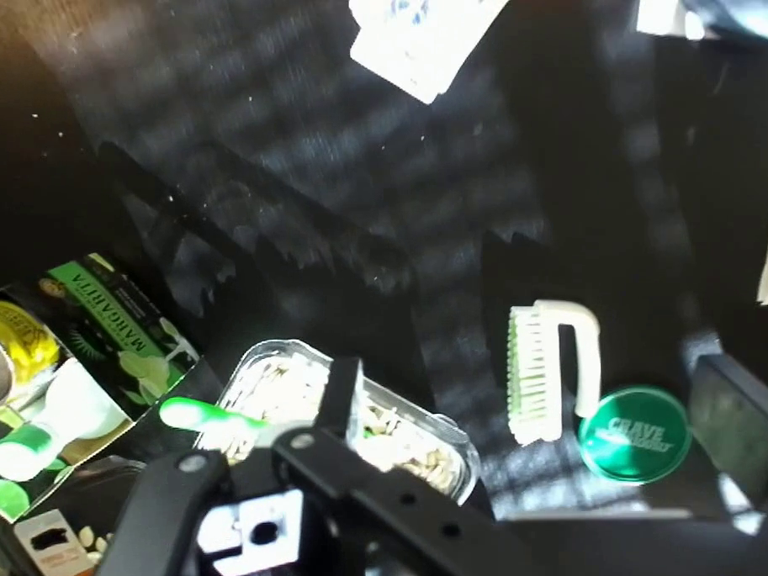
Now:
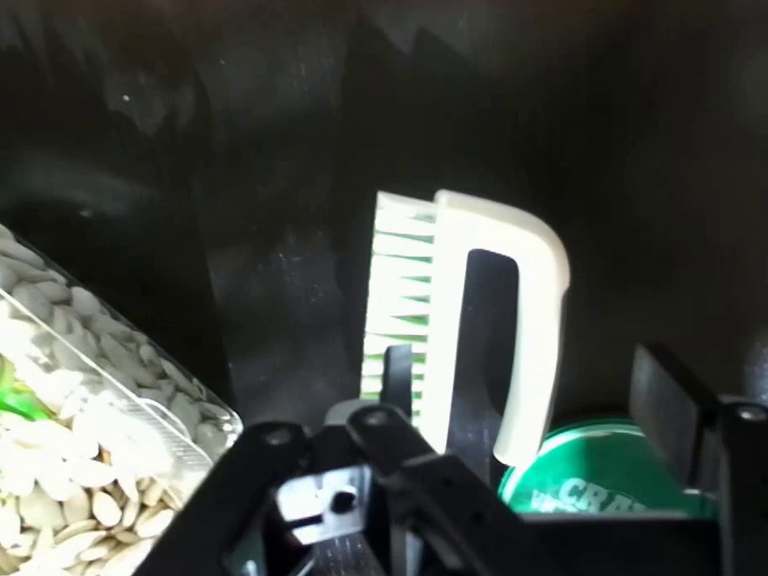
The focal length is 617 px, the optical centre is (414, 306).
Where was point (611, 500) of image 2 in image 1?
[633, 425]
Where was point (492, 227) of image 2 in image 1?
[564, 314]
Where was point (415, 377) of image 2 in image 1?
[542, 392]
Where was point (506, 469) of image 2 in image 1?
[582, 419]
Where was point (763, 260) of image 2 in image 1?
[679, 304]
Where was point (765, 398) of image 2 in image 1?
[692, 364]
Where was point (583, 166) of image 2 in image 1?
[594, 277]
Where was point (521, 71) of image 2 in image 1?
[562, 242]
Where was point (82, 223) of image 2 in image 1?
[351, 338]
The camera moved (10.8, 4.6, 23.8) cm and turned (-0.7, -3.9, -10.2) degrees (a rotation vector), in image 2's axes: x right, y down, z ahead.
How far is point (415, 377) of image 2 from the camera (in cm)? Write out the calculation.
In image 1: (542, 392)
Lens distortion: small
Corrected for the turn = (542, 392) rotated by (0.7, 3.9, 10.2) degrees = (569, 411)
Shift in x = 569 − 415 = 154 px
Pixels from centre = 569 − 414 = 155 px
Depth = (focal length × move right − pixels from centre × move ahead) ÷ shift = (617 × 10.8 − 155 × 23.8) ÷ 154 = (6663.6 − 3689) ÷ 154 = 2974.6 ÷ 154 = 19.3 cm
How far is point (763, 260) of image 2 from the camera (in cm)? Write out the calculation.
In image 1: (679, 304)
Lens distortion: small
Corrected for the turn = (679, 304) rotated by (0.7, 3.9, 10.2) degrees = (727, 349)
Shift in y = 349 − 260 = 89 px
Pixels from centre = 349 − 306 = 43 px
Depth = (focal length × move down − pixels from centre × move ahead) ÷ shift = (617 × 4.6 − 43 × 23.8) ÷ 89 = (2838.2 − 1023.4) ÷ 89 = 1814.8 ÷ 89 = 20.4 cm
